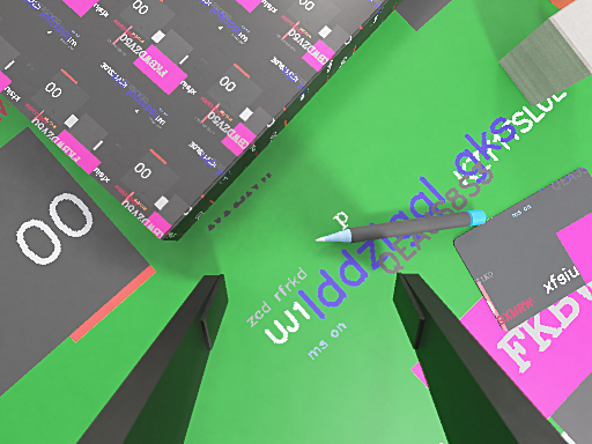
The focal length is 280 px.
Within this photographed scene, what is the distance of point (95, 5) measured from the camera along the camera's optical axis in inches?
5.14

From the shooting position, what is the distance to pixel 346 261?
0.472 ft

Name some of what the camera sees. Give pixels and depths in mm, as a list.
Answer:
- card [533,250]: 147 mm
- pen [408,227]: 138 mm
- cube [553,53]: 131 mm

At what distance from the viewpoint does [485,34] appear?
0.514 ft

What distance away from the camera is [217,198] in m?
0.144

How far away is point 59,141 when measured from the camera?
125 mm

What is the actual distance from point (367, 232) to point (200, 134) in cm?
9.1

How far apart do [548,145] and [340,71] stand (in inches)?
4.77

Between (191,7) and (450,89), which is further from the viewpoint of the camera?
(450,89)

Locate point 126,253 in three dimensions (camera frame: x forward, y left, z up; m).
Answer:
(0.140, 0.085, -0.016)

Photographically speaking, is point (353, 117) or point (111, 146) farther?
point (353, 117)

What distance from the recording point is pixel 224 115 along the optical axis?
0.128 m

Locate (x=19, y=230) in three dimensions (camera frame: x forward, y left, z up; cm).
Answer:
(14.0, 13.9, -0.4)

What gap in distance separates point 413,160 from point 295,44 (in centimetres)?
8.3

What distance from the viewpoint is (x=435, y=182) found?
0.149 meters

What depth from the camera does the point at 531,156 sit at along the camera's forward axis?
152 millimetres

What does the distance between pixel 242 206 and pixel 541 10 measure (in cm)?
20.3
